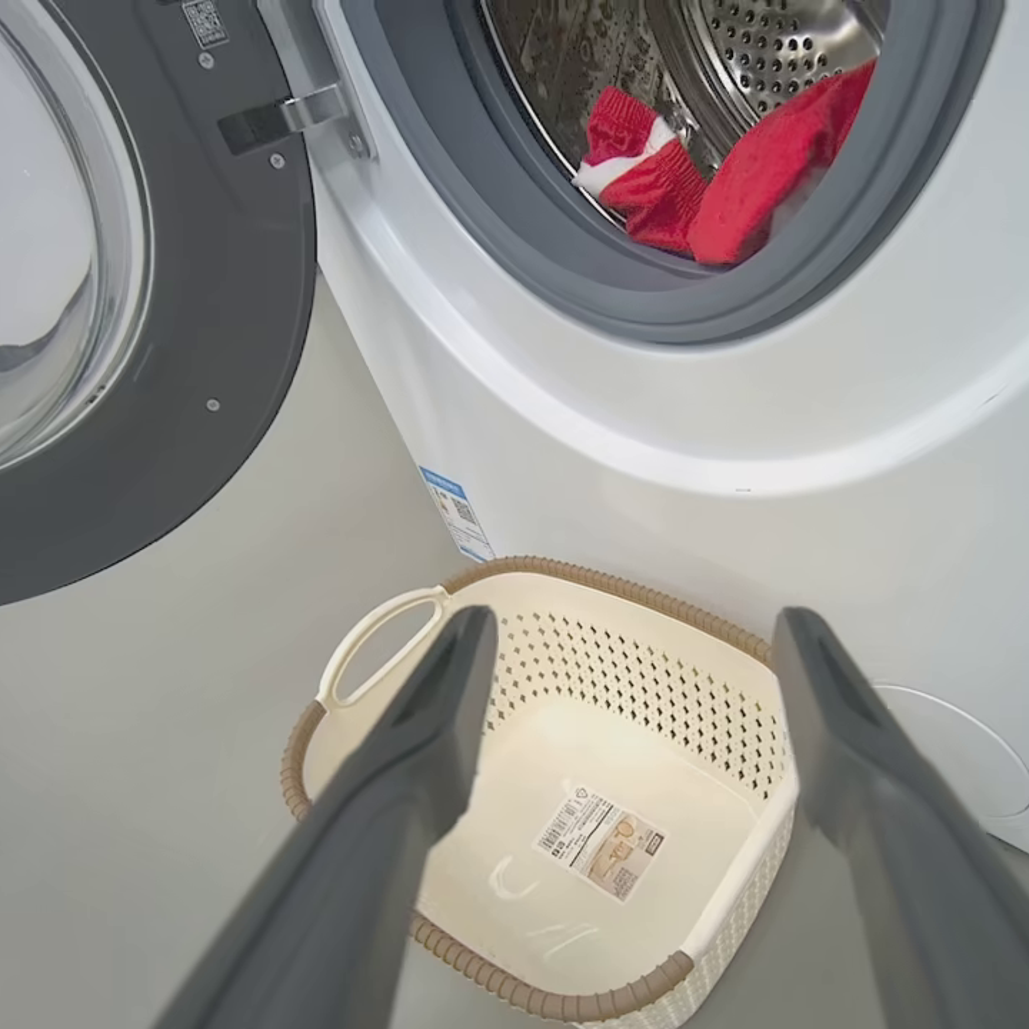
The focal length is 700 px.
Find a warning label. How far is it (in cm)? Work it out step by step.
Location: (603, 841)
Edges: (557, 813), (646, 869)
Size in pixels = √((646 − 557)² + (869 − 813)²) = 105 px
True size ≈ 7.3 cm
Depth = focal length × true size ÷ size in pixels = 700 × 7.3 ÷ 105 = 48.7 cm
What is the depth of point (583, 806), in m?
0.49
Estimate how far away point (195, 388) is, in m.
0.43
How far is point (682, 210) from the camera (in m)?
0.40
